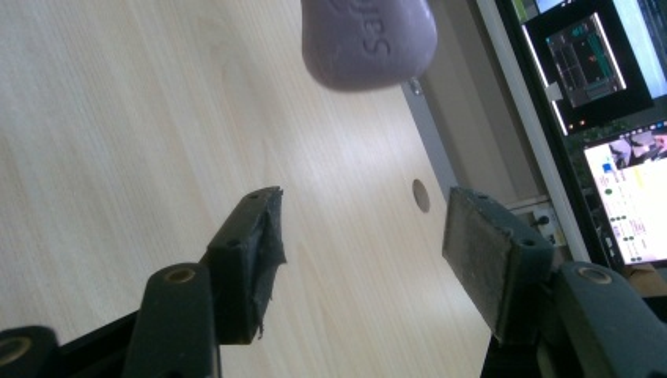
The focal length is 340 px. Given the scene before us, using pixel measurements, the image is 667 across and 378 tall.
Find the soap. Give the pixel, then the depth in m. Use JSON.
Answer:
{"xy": [367, 41], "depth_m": 0.117}

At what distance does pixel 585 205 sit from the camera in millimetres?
1171

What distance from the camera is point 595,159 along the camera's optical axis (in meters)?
1.140

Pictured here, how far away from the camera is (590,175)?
1.155 meters

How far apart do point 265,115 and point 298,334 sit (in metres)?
0.173

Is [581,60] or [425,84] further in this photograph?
[425,84]

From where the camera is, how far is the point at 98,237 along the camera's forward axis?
16.6 cm

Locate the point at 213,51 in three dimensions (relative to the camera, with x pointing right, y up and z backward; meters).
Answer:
(-0.092, 0.105, -0.260)

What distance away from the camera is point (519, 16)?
52.31 inches

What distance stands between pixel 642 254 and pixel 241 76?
55.02 inches

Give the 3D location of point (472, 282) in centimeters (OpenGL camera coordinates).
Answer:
(3.5, -2.3, -8.4)

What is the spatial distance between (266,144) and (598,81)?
130.6cm

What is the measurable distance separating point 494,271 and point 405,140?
17.58 inches

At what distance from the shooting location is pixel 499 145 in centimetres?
177.3

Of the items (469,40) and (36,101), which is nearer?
(36,101)

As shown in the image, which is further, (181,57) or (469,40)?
(469,40)

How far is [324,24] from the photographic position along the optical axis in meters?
0.116

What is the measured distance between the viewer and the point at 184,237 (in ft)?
0.656
